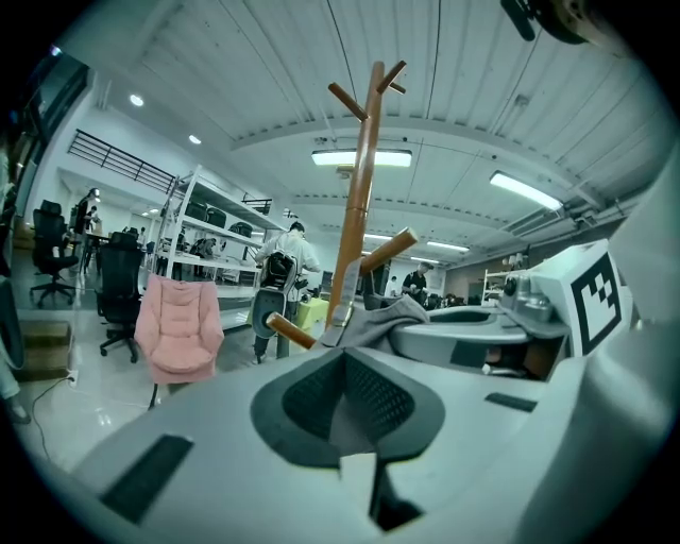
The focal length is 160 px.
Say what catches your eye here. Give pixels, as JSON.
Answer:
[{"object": "ribbed ceiling", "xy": [213, 73]}]

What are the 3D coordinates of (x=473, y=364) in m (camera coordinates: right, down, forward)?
(0.087, 0.062, 0.078)

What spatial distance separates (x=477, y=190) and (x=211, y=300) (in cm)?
370.5

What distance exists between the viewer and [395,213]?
10.747 feet

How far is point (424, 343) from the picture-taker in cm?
10.3

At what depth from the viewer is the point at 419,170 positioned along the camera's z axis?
1.95m

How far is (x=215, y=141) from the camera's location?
1540 mm

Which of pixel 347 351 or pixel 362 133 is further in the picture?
pixel 362 133

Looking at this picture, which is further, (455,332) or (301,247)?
(301,247)

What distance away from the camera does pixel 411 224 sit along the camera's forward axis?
3.69 m

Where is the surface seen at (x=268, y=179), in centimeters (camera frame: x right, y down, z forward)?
(-139.2, -177.8, 269.6)

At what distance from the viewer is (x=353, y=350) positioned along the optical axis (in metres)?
0.10

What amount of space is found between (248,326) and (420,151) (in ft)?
11.73

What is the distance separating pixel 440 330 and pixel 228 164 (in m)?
3.35

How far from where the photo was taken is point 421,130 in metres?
1.14

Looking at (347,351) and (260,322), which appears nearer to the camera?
(347,351)

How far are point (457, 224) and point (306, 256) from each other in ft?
11.54

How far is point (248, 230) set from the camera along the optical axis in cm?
211.5
